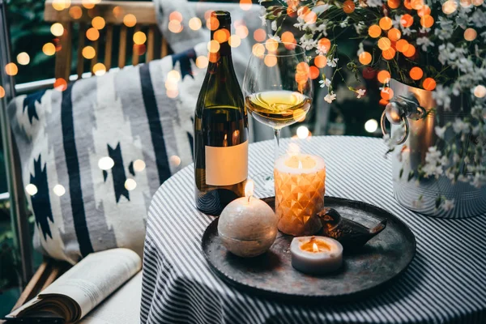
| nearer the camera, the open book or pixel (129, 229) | the open book |
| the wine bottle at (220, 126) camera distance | 46.1 inches |
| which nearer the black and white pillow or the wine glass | the wine glass |
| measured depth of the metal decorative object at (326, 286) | 38.3 inches |
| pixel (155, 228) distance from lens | 44.2 inches |
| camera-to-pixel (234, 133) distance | 46.3 inches |
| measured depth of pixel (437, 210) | 44.3 inches |
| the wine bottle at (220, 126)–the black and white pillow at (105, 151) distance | 18.2 inches |
